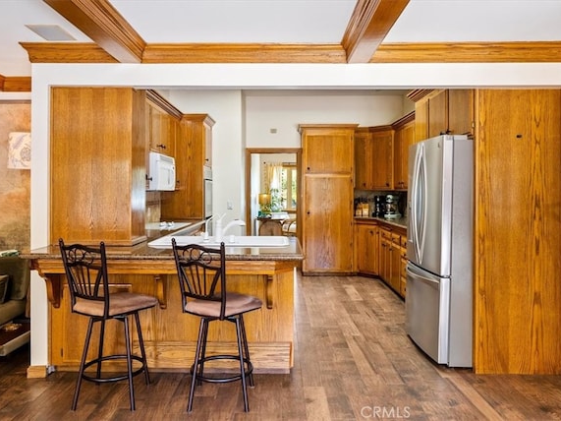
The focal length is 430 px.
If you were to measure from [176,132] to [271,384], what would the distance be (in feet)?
11.8

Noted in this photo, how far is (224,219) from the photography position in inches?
259

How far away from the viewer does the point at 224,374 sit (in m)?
3.10

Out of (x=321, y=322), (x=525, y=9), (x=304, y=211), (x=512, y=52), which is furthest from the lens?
(x=304, y=211)

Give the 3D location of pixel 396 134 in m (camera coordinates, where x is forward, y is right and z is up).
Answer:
(6.43, 1.76, 1.15)

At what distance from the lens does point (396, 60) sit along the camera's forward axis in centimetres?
305

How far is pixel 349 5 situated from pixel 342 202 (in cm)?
431

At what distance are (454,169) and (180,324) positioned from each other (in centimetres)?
233

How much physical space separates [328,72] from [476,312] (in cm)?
206

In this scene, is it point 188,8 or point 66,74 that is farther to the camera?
point 66,74

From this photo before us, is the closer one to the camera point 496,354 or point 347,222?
point 496,354

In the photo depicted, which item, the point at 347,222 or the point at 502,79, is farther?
the point at 347,222

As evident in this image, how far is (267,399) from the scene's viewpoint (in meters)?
2.73

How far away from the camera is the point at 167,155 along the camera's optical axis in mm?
5101

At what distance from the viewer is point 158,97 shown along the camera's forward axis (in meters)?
4.50

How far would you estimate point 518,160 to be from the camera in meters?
3.08

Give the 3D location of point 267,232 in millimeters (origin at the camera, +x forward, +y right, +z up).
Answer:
(9337, -275, -482)

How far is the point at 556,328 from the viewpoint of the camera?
121 inches

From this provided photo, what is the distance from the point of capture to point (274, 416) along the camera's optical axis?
252cm

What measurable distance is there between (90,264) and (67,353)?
0.96m

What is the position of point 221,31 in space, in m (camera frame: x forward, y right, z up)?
(2.84, -0.39, 1.18)

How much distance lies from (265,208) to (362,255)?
4486 mm

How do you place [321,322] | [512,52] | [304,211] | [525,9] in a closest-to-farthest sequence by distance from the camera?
[525,9] → [512,52] → [321,322] → [304,211]
